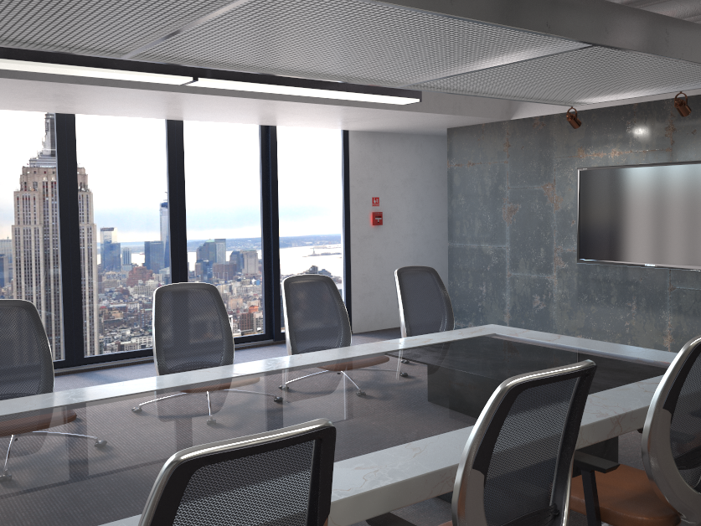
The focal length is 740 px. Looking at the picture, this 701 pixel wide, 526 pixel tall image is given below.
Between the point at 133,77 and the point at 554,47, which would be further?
the point at 133,77

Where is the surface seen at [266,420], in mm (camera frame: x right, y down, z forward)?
(-342, 640, 3035)

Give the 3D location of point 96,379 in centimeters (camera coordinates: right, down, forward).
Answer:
(-243, 111, 710)

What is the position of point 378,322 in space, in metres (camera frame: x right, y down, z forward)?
(0.37, 0.78, 9.68)

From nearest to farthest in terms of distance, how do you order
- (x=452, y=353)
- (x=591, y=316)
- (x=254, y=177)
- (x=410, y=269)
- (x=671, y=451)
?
(x=671, y=451) → (x=452, y=353) → (x=410, y=269) → (x=591, y=316) → (x=254, y=177)

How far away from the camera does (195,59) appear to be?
348cm

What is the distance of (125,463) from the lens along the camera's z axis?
254cm

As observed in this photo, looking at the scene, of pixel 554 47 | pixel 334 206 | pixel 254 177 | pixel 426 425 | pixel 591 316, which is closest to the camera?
pixel 426 425

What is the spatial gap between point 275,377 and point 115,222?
4.44 meters

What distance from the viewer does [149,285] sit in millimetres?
7868

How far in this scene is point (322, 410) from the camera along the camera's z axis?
316 centimetres

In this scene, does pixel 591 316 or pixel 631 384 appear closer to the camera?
pixel 631 384

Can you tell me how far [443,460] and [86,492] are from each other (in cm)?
115

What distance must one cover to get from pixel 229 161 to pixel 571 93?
453 cm

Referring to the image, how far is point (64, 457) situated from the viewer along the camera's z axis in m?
2.61

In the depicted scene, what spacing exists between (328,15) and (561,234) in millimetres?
5610

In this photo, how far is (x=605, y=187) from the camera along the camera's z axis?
7212 millimetres

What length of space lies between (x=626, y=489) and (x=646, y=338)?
4.42m

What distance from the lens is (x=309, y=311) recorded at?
476 cm

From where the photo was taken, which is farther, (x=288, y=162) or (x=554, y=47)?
(x=288, y=162)

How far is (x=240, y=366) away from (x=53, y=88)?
9.64ft

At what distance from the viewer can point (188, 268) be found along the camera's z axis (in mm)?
8126

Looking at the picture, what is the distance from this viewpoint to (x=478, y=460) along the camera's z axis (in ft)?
6.71
